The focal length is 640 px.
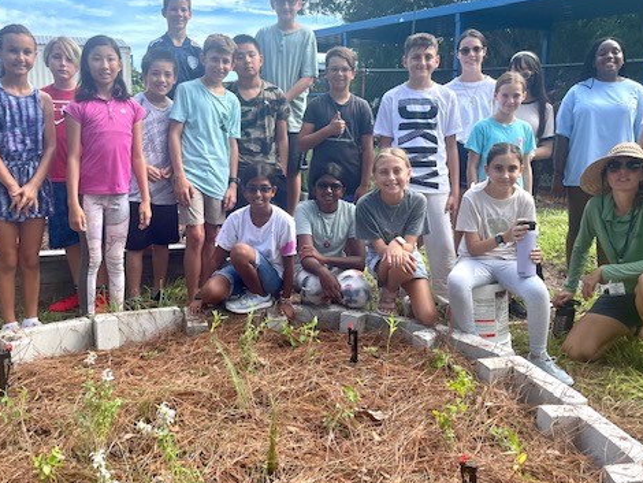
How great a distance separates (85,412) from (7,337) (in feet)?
3.20

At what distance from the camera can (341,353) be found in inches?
128

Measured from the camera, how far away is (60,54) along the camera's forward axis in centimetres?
379

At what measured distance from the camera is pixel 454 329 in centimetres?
349

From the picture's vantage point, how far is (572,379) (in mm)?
3297

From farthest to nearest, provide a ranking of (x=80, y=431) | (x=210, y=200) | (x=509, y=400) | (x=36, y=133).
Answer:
(x=210, y=200), (x=36, y=133), (x=509, y=400), (x=80, y=431)

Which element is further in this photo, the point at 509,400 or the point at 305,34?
the point at 305,34

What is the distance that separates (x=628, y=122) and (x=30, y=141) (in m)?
3.75

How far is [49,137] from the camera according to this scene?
11.6 ft

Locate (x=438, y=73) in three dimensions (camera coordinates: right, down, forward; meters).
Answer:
(2.60, -3.75, 14.40)

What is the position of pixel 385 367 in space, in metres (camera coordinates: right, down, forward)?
(0.30, 0.59, 3.08)

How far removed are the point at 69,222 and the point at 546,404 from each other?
2.79 m

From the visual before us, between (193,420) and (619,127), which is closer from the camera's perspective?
(193,420)

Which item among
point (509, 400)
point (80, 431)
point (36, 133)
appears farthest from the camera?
point (36, 133)

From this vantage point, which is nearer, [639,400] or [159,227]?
[639,400]

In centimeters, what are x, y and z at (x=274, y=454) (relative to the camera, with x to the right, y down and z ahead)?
(-16, 72, 217)

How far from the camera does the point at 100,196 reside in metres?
3.63

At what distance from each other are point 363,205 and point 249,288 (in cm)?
81

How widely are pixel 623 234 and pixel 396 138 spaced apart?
1.45 metres

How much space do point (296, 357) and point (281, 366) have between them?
129mm

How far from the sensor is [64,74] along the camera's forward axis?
3.87 m

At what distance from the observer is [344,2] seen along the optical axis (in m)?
24.8

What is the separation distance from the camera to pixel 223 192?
4.09m
